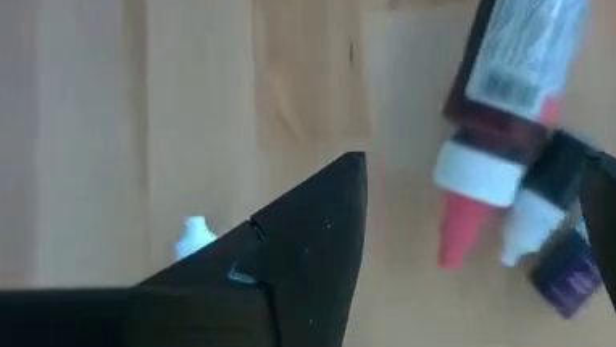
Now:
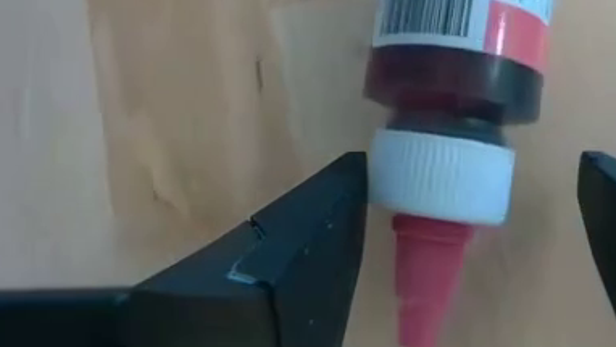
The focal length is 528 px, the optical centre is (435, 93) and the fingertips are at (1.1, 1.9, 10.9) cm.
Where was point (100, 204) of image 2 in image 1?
[249, 121]
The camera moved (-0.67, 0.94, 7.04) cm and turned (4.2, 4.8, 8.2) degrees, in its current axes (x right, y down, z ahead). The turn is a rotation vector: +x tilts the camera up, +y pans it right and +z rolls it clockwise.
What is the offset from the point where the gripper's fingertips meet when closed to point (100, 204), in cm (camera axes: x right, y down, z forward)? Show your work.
Match in image 1: (249, 121)
Lens distortion: small
With the camera's turn undone = (249, 121) rotated by (-4.2, -4.8, -8.2) degrees = (205, 192)
Parallax in x = 205 - 100 = 105 px
Pixels from centre = 205 - 435 = -230 px
Depth = (focal length * move right - pixels from centre * move ahead) / parallax = (528 * (-0.67) - (-230) * 7.04) / 105 = (-353.76 - (-1619.2)) / 105 = 1265.44 / 105 = 12.1 cm
Right of the camera = (x - centre x) * depth / focal length = (100 - 435) * 12.1 / 528 = -7.7 cm
Down from the camera = (y - centre y) * depth / focal length = (204 - 93) * 12.1 / 528 = 2.5 cm
Offset = (right, down, depth) - fingertips = (-7.7, 2.5, 12.1) - (1.1, 1.9, 10.9) = (-8.8, 0.6, 1.2) cm
Would closing now pinch that exact spot? no
